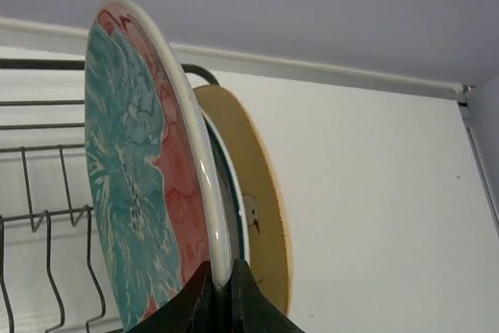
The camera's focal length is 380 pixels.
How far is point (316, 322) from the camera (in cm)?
40.5
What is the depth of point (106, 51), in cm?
20.5
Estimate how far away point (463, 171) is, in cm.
56.7
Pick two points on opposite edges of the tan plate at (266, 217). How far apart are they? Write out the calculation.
Real size: about 13.1 cm
Edge pixels: (220, 87), (289, 303)
Apparent size = sqrt((289 - 220)^2 + (303 - 87)^2) = 227 px
